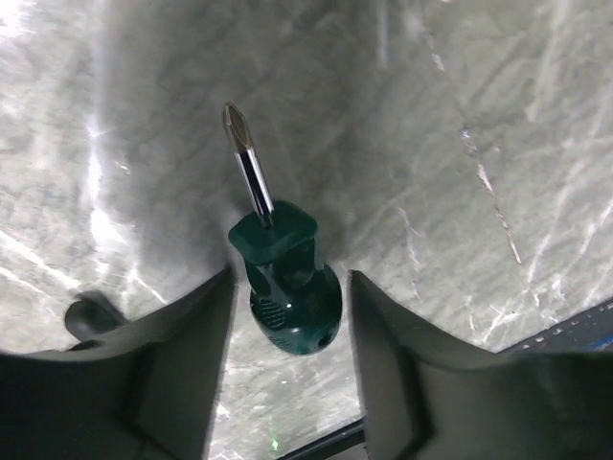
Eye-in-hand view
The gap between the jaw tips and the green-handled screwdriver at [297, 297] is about 22 mm.
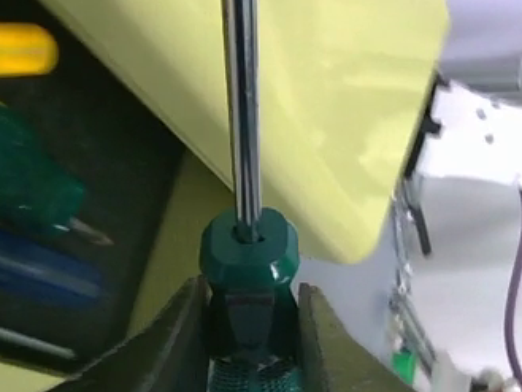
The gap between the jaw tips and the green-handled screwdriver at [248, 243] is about 24 mm.
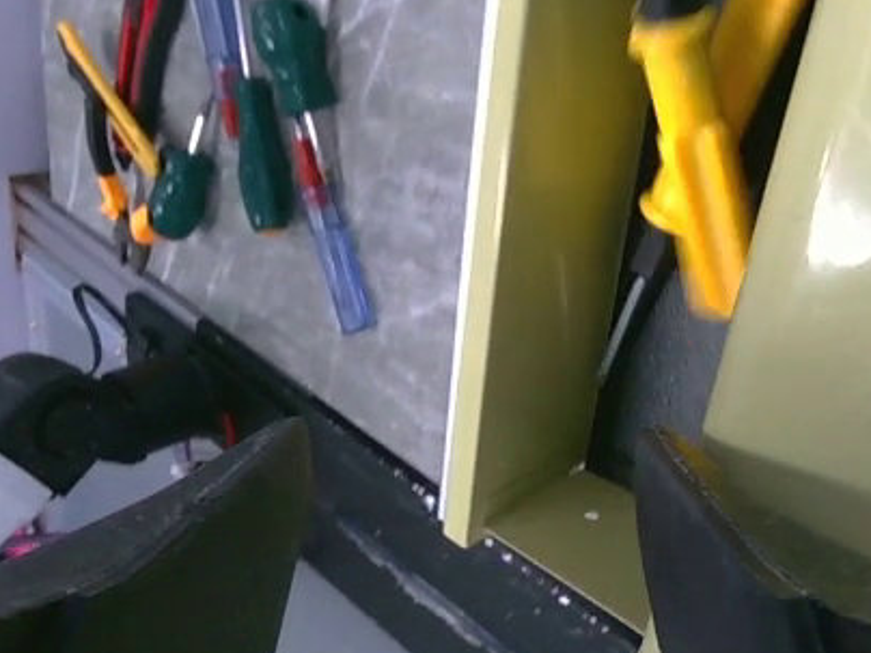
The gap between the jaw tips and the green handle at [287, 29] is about 332 mm.
